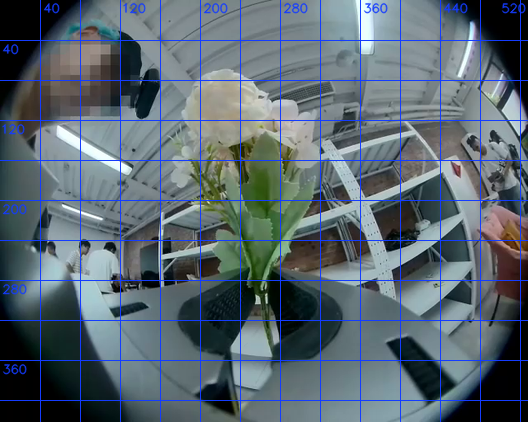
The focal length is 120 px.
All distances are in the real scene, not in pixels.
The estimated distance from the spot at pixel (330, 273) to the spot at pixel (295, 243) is 56.6 centimeters.
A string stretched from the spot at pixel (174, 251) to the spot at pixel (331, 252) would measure 254.3 centimeters.
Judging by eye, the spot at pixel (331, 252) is 119.4 centimeters from the camera.
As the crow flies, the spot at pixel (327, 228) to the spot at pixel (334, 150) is 81.5 centimeters.
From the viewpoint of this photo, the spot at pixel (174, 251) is 197.6 centimeters away.
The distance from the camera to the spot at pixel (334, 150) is 83.2 centimeters.
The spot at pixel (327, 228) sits 127.7 centimeters from the camera.
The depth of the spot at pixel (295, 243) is 134.7 centimeters.
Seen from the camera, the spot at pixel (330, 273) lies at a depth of 81.4 centimeters.
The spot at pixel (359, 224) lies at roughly 71.1 centimeters from the camera.
